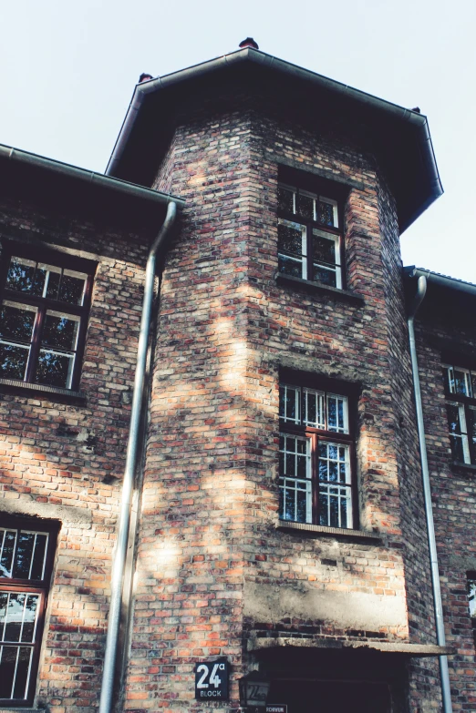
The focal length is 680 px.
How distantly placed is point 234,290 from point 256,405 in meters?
1.54

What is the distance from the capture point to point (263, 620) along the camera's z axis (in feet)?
22.0

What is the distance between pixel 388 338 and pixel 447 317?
6.96ft

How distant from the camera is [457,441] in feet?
33.0

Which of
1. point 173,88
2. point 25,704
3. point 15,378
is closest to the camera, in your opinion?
point 25,704

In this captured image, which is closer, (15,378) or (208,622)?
(208,622)

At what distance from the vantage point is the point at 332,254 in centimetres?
967

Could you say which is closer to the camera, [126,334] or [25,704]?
[25,704]

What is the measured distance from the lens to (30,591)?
23.3 feet

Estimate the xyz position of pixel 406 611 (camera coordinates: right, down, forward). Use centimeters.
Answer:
(183, 277, 738)

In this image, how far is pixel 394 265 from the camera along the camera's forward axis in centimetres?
1012

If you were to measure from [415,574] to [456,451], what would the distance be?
2.58 meters

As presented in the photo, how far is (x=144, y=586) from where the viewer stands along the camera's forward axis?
705 centimetres

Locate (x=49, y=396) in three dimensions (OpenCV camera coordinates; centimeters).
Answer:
(-216, 46, 780)

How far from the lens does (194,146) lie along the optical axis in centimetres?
966

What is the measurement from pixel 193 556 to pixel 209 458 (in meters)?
1.07

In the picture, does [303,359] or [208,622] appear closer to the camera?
[208,622]

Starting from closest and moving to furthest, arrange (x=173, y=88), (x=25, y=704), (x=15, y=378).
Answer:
(x=25, y=704), (x=15, y=378), (x=173, y=88)

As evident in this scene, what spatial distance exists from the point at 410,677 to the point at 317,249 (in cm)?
549

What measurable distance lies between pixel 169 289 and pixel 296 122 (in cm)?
328

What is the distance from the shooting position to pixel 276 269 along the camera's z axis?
28.6ft

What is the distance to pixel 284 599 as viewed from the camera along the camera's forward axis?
22.7 feet

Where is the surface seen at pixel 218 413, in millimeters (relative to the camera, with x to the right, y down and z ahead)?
(-222, 652, 7715)
